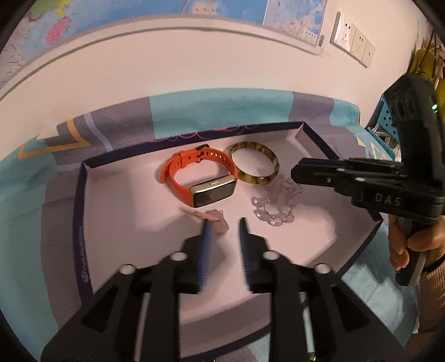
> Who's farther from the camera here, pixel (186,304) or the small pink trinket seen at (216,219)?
The small pink trinket seen at (216,219).
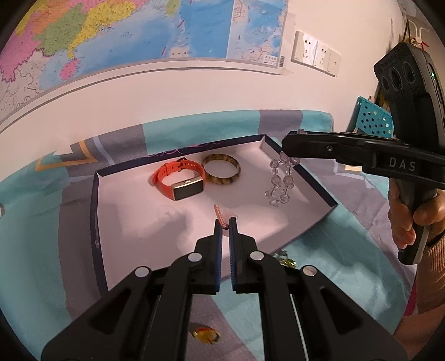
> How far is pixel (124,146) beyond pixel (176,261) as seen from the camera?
~18.5 cm.
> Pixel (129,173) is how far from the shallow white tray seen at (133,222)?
~7.9 cm.
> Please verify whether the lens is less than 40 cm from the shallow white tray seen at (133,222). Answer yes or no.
Yes.
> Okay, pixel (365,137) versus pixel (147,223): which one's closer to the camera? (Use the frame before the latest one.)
Pixel (147,223).
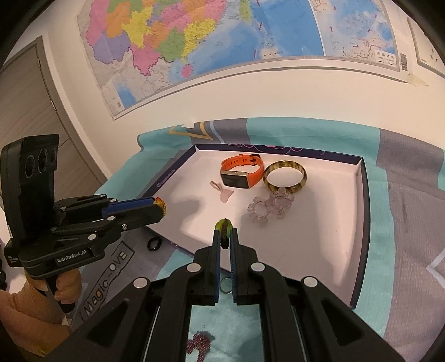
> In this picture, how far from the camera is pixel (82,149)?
~99.8 cm.
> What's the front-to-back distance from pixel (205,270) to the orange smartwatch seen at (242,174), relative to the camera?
~14.4 cm.
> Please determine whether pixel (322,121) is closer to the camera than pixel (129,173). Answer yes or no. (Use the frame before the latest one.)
No.
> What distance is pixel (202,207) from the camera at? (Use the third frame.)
~23.9 cm.
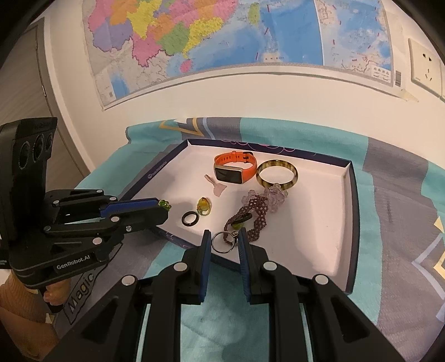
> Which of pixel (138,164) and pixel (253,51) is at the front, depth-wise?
Pixel (253,51).
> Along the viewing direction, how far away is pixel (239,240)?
~11.0 cm.
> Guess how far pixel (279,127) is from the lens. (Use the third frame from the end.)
~41.9 cm.
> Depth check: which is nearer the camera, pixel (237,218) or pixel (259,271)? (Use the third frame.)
Pixel (259,271).
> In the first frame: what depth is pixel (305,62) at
~24.6 cm.
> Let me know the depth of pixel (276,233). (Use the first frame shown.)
~14.9 cm.
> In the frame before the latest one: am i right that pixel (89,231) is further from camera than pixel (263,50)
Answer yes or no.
No.
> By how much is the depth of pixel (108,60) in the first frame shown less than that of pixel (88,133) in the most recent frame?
64.7 cm.
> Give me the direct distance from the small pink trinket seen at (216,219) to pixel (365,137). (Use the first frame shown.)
~46.6 cm.
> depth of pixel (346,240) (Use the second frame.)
~19.5 cm.
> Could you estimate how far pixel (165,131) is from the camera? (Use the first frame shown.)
~22.5 cm.
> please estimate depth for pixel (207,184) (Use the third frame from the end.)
~24.1 cm.
